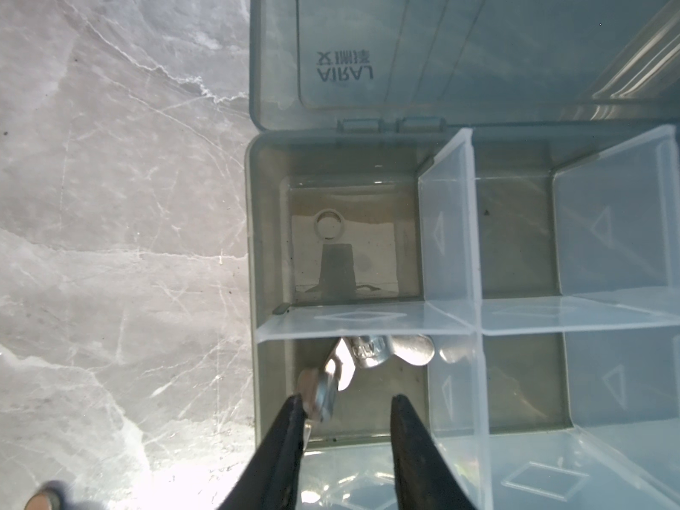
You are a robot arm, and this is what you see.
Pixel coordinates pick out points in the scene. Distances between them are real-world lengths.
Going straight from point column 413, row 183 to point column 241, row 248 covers 9.5 centimeters.
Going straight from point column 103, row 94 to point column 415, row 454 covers 20.2 centimeters.
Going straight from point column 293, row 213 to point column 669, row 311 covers 15.3 centimeters.
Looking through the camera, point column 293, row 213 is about 14.8 centimeters away.
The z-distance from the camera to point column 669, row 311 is 9.8 centimeters.
